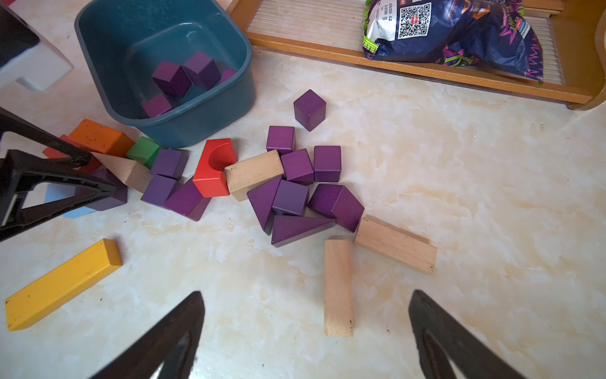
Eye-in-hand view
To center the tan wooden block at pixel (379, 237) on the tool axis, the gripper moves 7.3 cm right and 5.0 cm down.
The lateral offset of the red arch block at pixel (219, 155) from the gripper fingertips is 9.8 cm left.
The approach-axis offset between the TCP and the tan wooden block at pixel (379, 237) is 10.2 cm.
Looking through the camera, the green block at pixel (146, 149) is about 25.6 cm away.
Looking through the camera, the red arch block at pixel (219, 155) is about 24.3 cm away.
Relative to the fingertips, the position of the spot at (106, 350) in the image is lower.
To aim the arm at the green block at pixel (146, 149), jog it 19.3 cm left and 0.8 cm up.
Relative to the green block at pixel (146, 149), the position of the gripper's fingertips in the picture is lower.
